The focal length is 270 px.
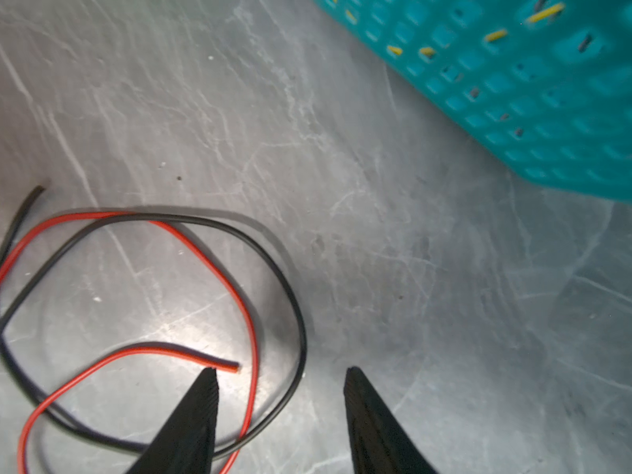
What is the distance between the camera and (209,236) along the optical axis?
12.5cm

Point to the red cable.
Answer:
(251, 328)

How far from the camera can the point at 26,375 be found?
119 millimetres

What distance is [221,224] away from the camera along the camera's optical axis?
12.4cm

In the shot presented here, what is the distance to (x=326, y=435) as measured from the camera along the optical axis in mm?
137

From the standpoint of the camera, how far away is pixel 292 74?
0.125m

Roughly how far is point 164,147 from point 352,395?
0.416 ft

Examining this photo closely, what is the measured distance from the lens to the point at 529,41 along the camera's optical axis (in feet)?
0.228

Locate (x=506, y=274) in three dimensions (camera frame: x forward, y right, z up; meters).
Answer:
(0.142, 0.092, -0.017)

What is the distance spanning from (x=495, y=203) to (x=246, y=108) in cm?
12.8

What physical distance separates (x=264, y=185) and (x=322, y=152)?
0.032m

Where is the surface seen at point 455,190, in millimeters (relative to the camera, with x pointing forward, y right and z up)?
(137, 66, 21)

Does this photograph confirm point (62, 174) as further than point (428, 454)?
No

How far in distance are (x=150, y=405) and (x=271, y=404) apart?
0.061 metres

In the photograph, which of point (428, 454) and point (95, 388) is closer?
point (95, 388)

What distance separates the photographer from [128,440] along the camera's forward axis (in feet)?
0.414

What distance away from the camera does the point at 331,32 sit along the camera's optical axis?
126mm
